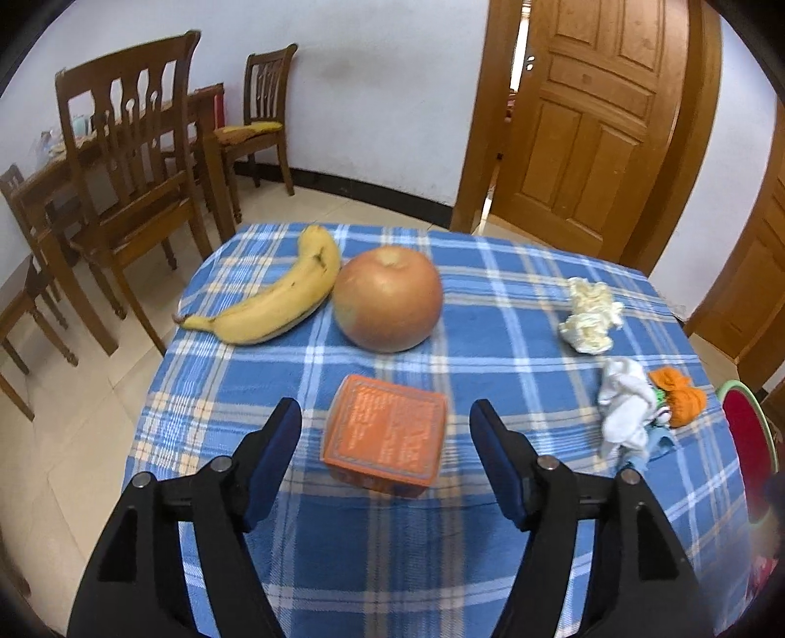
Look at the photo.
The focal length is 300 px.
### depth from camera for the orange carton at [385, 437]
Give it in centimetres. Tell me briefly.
The orange carton at [385, 437] sits 12.0 cm from the camera.

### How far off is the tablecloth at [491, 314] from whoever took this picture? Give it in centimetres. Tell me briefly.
The depth of the tablecloth at [491, 314] is 24.0 cm.

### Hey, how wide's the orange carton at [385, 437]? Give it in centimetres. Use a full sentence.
The true width of the orange carton at [385, 437] is 5.1 cm.

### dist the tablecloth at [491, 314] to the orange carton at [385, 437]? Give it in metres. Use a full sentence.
The real-world distance between the tablecloth at [491, 314] and the orange carton at [385, 437] is approximately 0.157 m.

